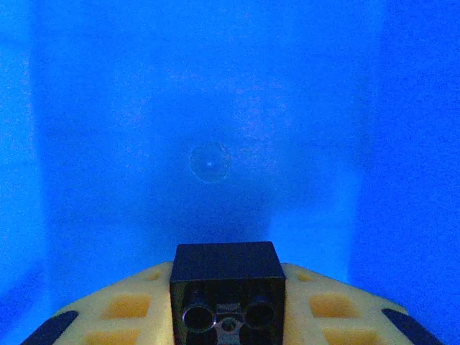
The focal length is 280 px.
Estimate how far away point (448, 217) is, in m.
0.079
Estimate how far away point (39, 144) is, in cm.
9.8
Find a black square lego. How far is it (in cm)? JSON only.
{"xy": [227, 287], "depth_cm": 7.4}
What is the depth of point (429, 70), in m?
0.089
